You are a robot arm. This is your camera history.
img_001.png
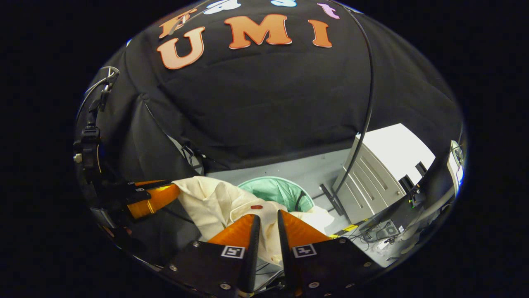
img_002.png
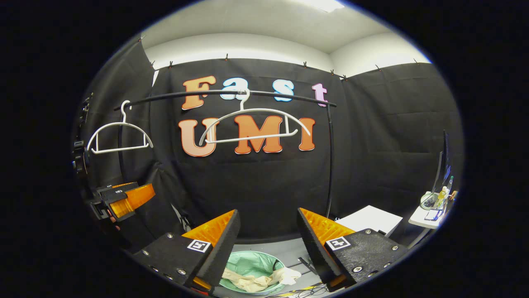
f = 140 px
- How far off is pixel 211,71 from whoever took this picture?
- About 91.9 cm
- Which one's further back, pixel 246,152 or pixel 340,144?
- Pixel 340,144
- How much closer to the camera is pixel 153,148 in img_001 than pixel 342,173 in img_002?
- 67.1 cm
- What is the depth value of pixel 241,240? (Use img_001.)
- About 8.1 cm
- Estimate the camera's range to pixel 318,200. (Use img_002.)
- About 112.3 cm
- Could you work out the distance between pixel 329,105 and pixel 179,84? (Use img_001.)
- About 101.9 cm
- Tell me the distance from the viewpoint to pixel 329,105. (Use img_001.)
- About 81.1 cm
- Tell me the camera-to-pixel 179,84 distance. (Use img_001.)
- About 58.3 cm
